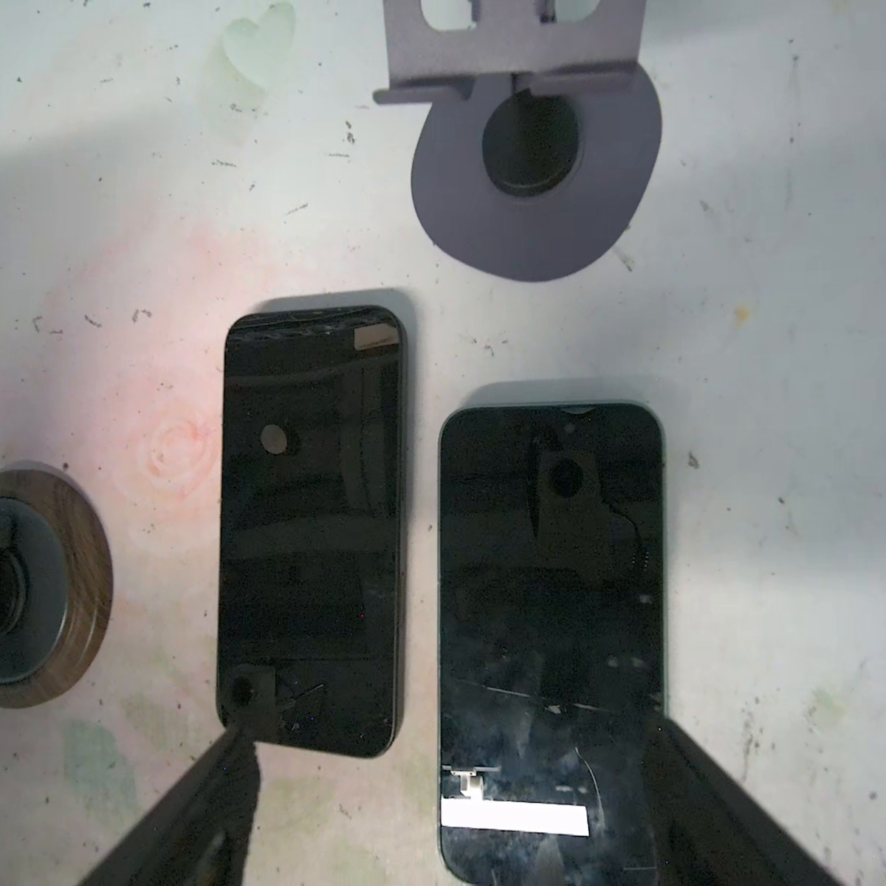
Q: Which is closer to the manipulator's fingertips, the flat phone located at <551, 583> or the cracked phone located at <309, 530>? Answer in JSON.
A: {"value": "flat phone"}
